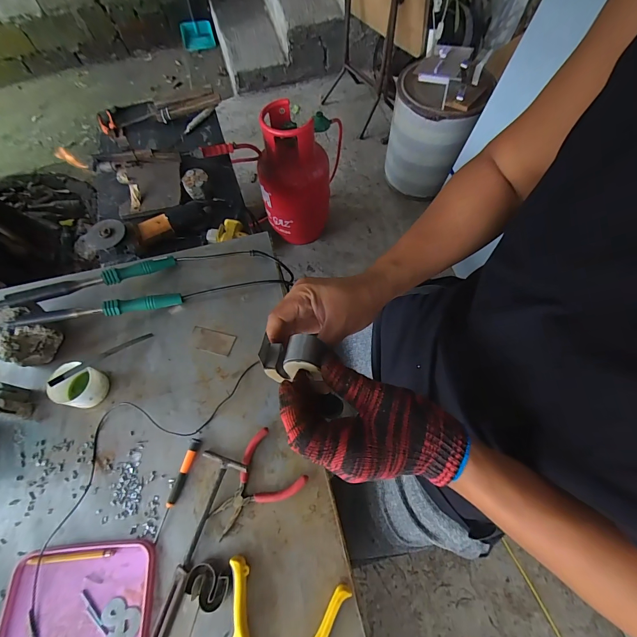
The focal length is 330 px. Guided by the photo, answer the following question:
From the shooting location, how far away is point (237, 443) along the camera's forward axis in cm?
51.4

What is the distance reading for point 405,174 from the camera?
1597 mm

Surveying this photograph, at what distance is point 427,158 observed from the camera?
149.8cm

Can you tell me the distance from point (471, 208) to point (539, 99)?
0.111 metres

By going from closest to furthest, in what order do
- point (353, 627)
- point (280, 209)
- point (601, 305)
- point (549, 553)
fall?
point (601, 305)
point (549, 553)
point (353, 627)
point (280, 209)

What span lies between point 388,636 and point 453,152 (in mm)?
1803

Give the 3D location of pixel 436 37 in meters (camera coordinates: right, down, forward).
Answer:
(0.566, -1.346, 1.568)

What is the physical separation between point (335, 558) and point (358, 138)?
6.839 feet

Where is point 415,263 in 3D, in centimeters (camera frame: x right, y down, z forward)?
(11.0, -6.3, 37.2)

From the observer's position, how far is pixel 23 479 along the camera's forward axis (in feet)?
1.637

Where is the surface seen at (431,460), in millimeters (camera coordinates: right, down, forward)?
(88, 111, 255)

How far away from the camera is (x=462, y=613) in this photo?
3.282 ft

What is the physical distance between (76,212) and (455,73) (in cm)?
177.7

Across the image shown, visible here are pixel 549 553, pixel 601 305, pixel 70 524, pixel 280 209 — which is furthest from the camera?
pixel 280 209

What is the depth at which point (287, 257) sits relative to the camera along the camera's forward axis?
1595mm

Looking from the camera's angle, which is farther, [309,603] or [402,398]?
[309,603]

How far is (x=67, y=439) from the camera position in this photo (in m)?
0.522

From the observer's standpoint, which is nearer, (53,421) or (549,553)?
(549,553)

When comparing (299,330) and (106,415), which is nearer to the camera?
(299,330)

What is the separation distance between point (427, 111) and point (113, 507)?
1.602 m

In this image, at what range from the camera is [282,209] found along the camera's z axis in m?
1.385

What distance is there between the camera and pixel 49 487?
49.4cm

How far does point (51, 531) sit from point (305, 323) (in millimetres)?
487
